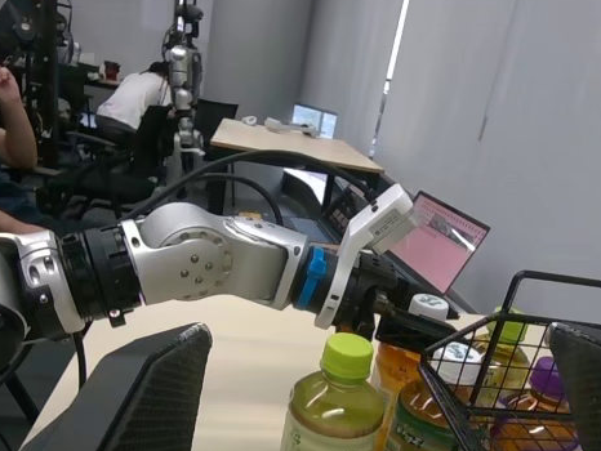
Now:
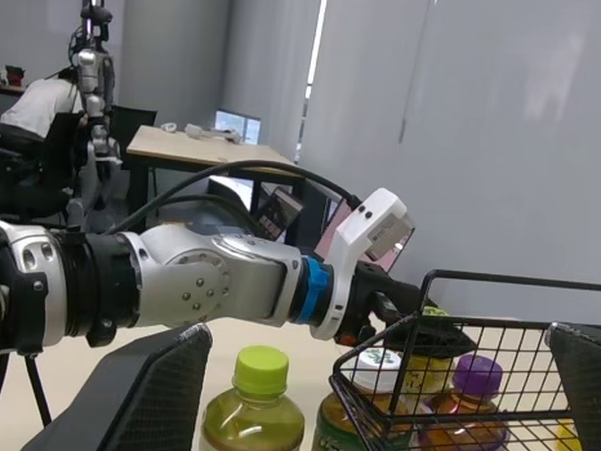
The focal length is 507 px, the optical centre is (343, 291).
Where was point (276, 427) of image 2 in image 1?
[357, 410]
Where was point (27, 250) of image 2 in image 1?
moved
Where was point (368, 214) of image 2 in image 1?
moved
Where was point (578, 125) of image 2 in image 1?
out of view
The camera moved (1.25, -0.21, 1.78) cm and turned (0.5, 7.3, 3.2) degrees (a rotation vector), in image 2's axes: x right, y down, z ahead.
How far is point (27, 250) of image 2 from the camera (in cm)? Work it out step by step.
Same point in image 1: it moved, so can't triangulate
Depth by eye ≈ 25.4 cm
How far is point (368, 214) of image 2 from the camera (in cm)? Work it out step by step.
Same point in image 1: it moved, so can't triangulate
Depth by eye ≈ 34.8 cm
